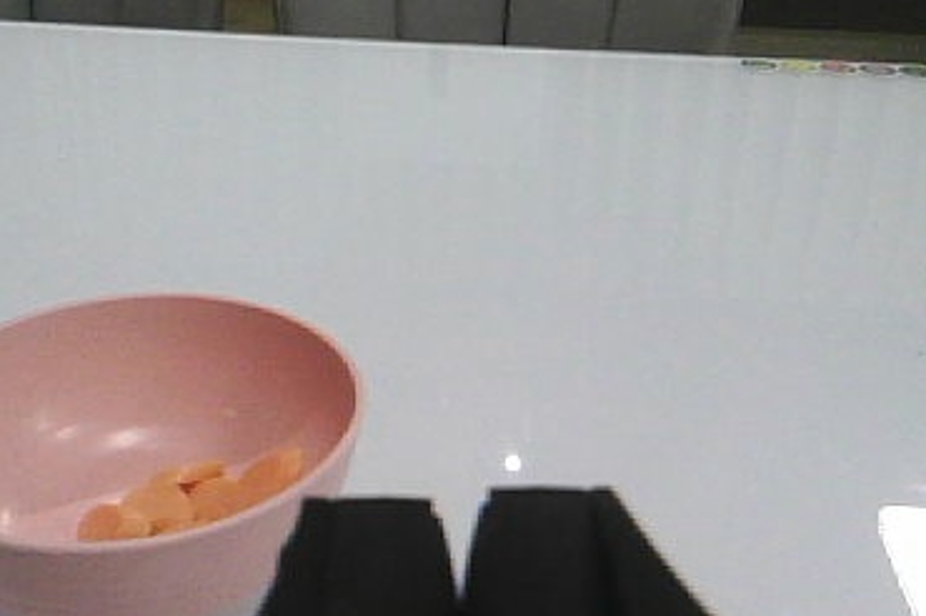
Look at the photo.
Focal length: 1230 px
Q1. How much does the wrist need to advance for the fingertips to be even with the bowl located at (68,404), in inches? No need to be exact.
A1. The fingertips would come level with the bowl located at (68,404) after a forward move of 9 in.

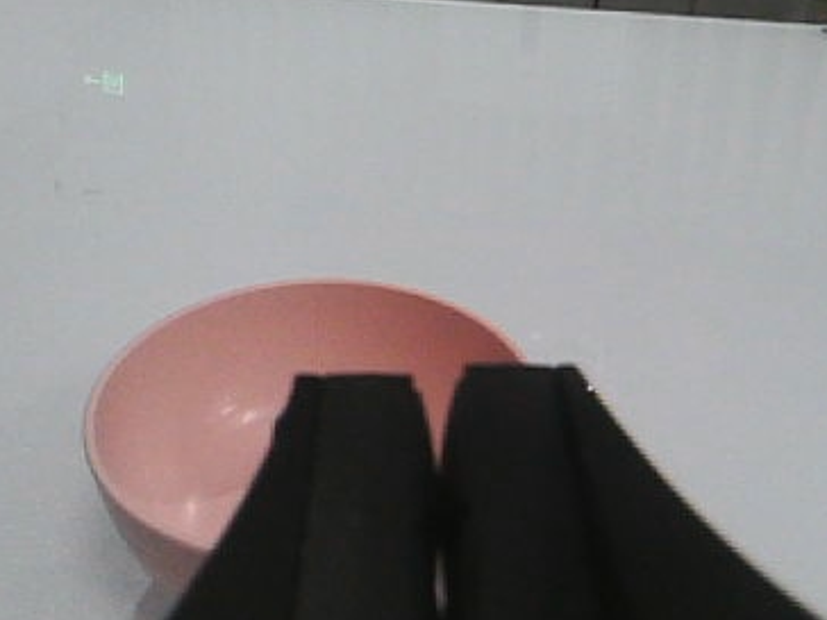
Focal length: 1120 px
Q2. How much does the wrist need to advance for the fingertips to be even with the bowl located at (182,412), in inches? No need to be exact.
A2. The fingertips would come level with the bowl located at (182,412) after a forward move of 9 in.

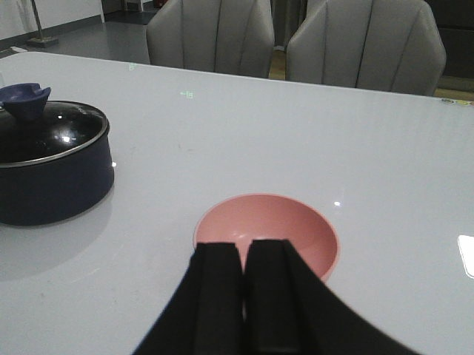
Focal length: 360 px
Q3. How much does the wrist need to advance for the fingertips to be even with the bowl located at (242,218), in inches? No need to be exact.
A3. The fingertips would come level with the bowl located at (242,218) after a forward move of 10 in.

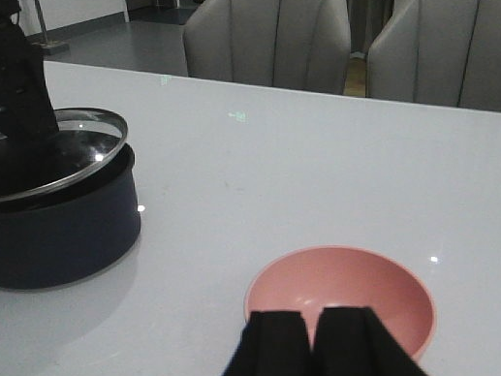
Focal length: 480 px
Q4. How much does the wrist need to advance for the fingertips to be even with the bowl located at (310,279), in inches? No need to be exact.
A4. The fingertips would come level with the bowl located at (310,279) after a forward move of 10 in.

